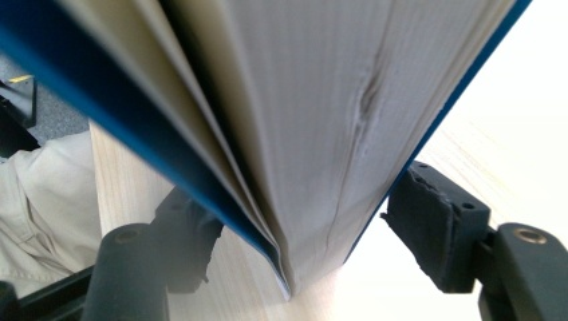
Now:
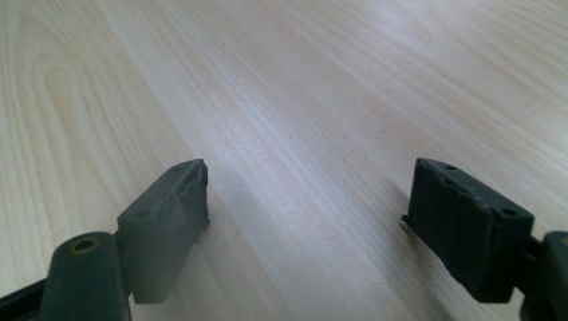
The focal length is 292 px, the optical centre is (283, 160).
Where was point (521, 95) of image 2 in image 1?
hidden
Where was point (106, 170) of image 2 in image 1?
[215, 292]
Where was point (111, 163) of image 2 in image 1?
[217, 288]
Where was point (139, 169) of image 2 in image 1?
[232, 295]
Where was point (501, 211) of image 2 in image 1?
on the gripper
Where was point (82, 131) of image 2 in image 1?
hidden
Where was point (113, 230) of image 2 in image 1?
on the gripper
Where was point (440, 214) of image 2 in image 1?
on the gripper
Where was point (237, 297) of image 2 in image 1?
out of view
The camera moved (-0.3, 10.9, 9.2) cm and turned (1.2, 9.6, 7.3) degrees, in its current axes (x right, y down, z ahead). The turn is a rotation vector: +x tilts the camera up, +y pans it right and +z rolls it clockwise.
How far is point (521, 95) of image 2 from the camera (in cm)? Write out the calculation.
In image 1: hidden, so can't triangulate
Depth ≈ 13.2 cm
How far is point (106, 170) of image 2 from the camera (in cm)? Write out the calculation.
In image 1: (215, 292)
Lens distortion: small
Without the rotation = (215, 292) rotated by (-1.2, -9.6, -7.3) degrees = (179, 318)
Shift in y = 318 - 170 = 148 px
Pixels from centre = 318 - 160 = 158 px
Depth = (focal length * move down - pixels from centre * move ahead) / shift = (292 * 10.9 - 158 * 9.2) / 148 = (3182.8 - 1453.6) / 148 = 1729.2 / 148 = 11.7 cm
